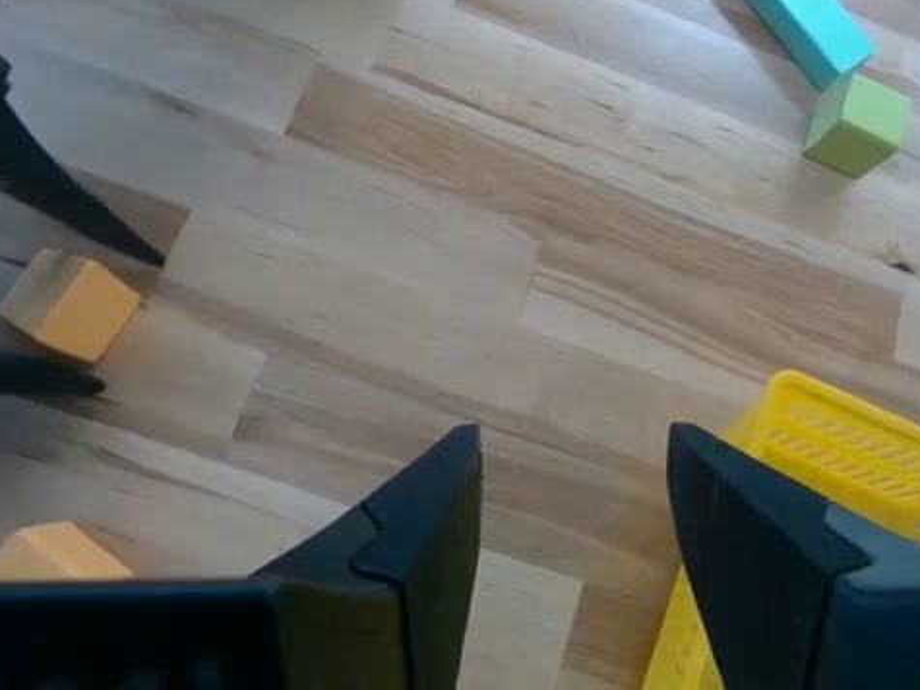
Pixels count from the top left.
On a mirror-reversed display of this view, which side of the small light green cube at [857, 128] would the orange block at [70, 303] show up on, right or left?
Right.
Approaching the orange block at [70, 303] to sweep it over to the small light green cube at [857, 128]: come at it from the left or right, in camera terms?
Left.
